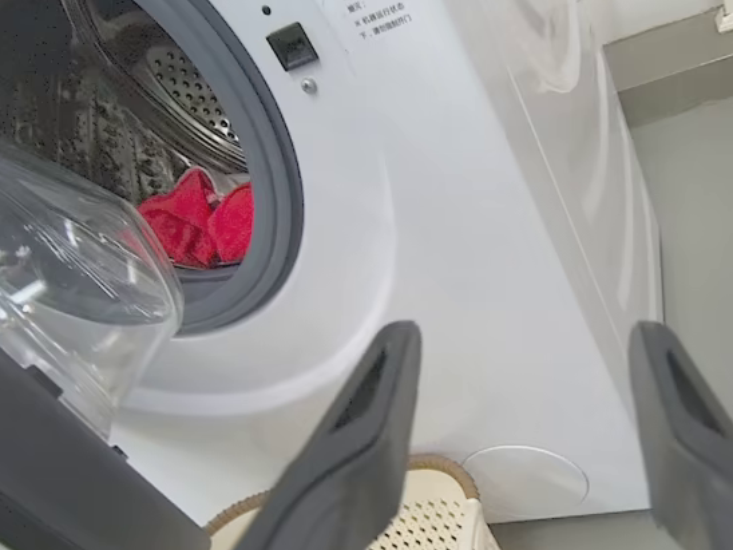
<question>Which sits in front relative to the camera, pixel column 516, row 135 or pixel column 696, row 113?</question>
<answer>Pixel column 516, row 135.</answer>
<question>Pixel column 99, row 123 and pixel column 304, row 82: distance? In cm, please.</question>
<answer>Around 39.6cm.</answer>
<question>Estimate the camera's range to pixel column 99, row 123. In cm, please.</question>
<answer>Around 69.1cm.</answer>
